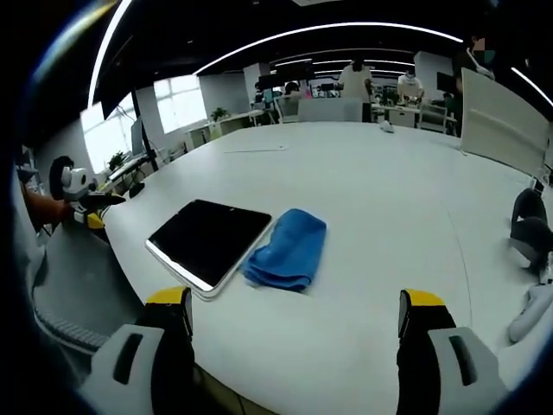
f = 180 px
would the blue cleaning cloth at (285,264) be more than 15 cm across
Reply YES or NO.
NO

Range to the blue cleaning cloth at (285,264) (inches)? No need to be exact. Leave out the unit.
8

